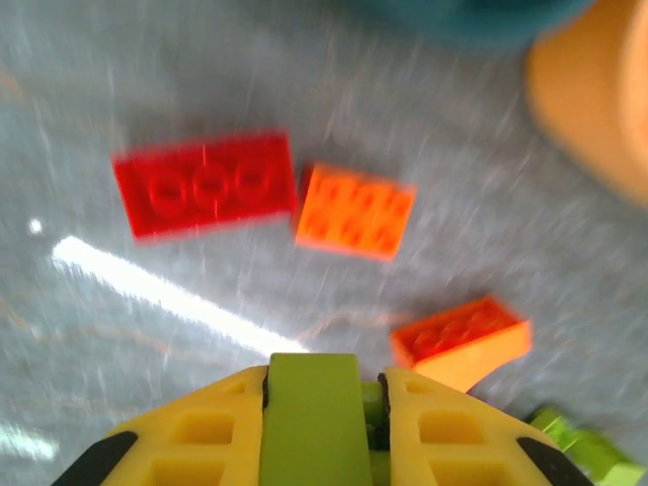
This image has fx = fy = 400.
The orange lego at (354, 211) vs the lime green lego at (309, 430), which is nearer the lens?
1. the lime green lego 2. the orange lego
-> 1
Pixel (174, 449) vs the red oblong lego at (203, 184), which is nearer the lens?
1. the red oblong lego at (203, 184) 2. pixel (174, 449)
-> 2
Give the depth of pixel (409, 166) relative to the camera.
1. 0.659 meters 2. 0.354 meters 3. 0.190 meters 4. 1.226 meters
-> 3
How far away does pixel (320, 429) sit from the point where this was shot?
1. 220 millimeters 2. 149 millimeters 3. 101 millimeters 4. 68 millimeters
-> 4
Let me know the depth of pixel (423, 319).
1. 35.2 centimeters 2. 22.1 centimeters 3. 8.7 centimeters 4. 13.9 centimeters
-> 2
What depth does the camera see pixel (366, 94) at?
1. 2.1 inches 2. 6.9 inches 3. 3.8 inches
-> 2
